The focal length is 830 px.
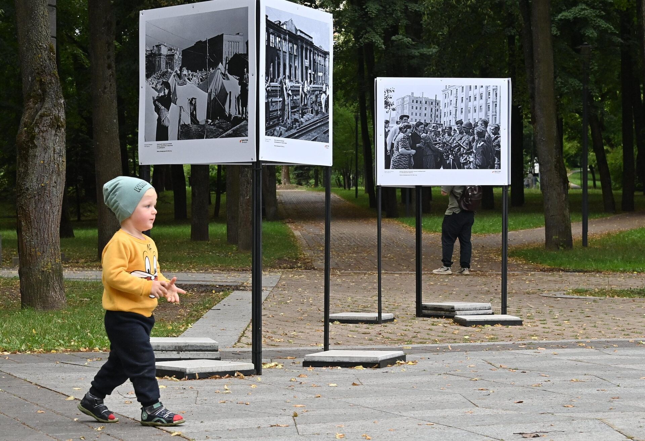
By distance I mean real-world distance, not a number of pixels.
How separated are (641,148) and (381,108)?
96.3 feet

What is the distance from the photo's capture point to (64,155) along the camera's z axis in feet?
35.3

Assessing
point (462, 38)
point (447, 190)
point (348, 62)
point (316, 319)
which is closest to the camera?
point (316, 319)

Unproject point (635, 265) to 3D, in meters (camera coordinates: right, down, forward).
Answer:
(6.59, 0.94, 17.38)

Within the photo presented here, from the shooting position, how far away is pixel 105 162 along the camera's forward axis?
17.3m

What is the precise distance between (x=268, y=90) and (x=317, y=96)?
0.81 meters

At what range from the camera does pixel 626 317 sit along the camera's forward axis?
34.5 ft

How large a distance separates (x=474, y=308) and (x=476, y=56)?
2076cm

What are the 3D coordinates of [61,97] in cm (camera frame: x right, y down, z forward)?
(-344, -163, 1091)

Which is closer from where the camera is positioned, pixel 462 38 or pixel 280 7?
pixel 280 7

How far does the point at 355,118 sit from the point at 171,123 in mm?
44800

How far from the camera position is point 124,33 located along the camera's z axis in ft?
85.1

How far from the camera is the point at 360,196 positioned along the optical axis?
59250 mm

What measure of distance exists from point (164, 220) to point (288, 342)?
1104 inches

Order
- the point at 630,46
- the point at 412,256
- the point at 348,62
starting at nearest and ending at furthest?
the point at 412,256, the point at 630,46, the point at 348,62

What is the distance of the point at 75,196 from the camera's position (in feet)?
120

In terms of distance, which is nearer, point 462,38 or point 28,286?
point 28,286

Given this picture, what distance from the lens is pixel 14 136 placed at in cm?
3148

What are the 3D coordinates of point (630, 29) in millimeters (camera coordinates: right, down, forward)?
(12624, -7824, 33844)

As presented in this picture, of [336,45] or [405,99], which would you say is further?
[336,45]

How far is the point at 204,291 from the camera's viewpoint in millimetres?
13227

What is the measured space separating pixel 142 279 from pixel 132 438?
0.89 metres

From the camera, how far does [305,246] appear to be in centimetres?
2427
